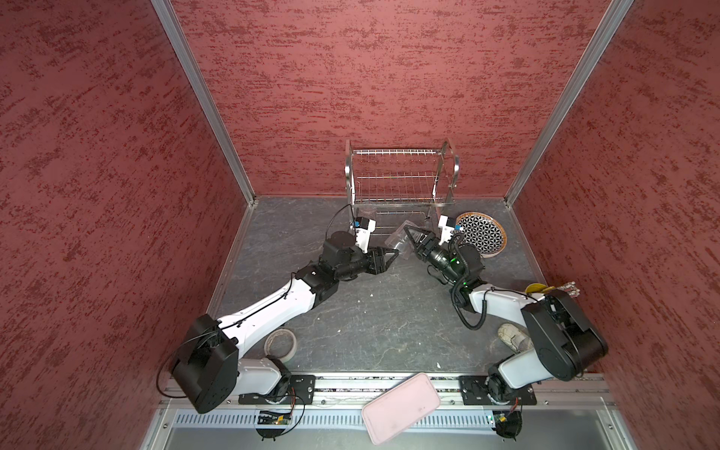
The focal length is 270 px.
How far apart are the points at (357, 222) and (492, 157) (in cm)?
71.8
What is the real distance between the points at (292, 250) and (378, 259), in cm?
49.3
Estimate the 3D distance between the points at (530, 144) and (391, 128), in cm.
55.1
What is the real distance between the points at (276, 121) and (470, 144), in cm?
73.3
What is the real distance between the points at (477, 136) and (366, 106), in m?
0.432
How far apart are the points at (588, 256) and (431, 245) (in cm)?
51.9
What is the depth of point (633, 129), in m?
0.692
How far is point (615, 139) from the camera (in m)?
0.742
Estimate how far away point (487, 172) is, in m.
1.156
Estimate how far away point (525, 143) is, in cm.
105.1
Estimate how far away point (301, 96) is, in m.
0.905
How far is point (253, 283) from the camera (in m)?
0.966
